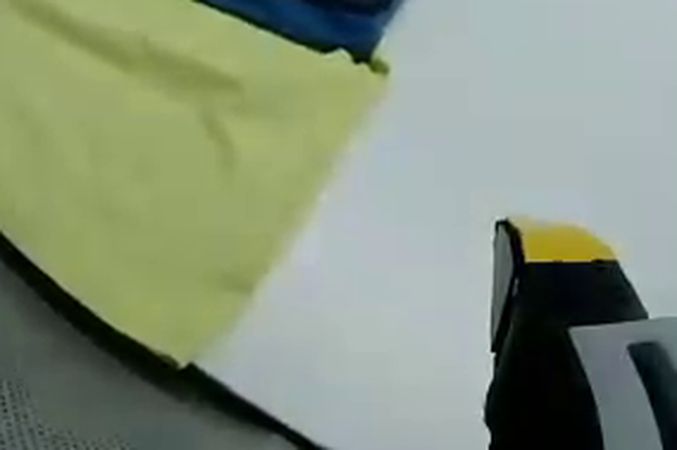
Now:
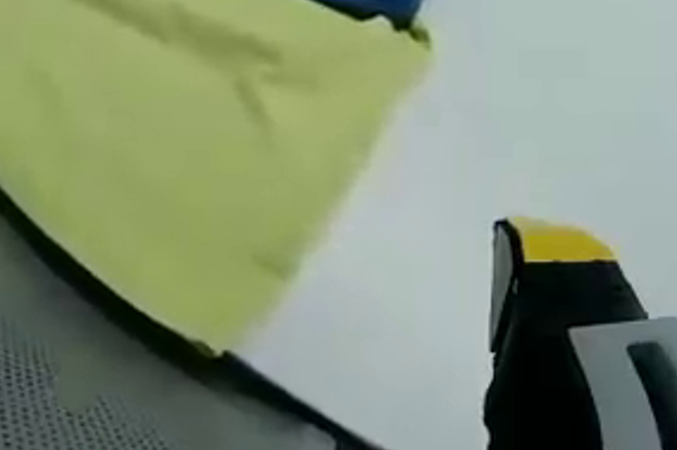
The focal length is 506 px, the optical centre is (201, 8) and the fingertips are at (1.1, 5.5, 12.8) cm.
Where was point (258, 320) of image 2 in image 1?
[222, 334]
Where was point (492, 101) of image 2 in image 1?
[450, 128]
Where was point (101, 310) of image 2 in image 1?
[74, 325]
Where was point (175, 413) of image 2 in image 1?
[143, 421]
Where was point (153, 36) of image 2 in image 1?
[123, 68]
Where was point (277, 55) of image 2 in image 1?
[241, 88]
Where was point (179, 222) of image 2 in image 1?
[147, 243]
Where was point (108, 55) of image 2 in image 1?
[80, 86]
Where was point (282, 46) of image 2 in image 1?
[245, 79]
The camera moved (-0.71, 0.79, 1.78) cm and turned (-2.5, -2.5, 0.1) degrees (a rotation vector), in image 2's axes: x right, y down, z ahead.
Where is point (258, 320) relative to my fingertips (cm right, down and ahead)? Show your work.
Match in image 1: (222, 334)
Lens distortion: too large to triangulate
Estimated depth ≈ 20.4 cm
Right of the camera ≈ 2.7 cm
Down from the camera ≈ 14.7 cm
From the fingertips = (right, down, depth) − fingertips = (2.7, 14.7, 20.4) − (1.1, 5.5, 12.8) = (1.6, 9.2, 7.6) cm
Would the fingertips close on that exact spot? no
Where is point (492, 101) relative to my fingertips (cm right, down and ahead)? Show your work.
Match in image 1: (450, 128)
Lens distortion: too large to triangulate
Estimated depth ≈ 29.0 cm
Right of the camera ≈ 19.2 cm
Down from the camera ≈ 6.2 cm
From the fingertips = (right, down, depth) − fingertips = (19.2, 6.2, 29.0) − (1.1, 5.5, 12.8) = (18.1, 0.7, 16.2) cm
Would the fingertips close on that exact spot? no
